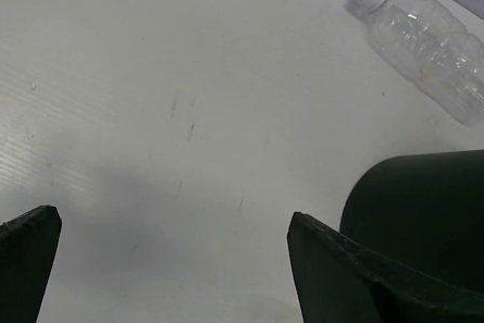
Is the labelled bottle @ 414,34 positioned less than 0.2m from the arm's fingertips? nope
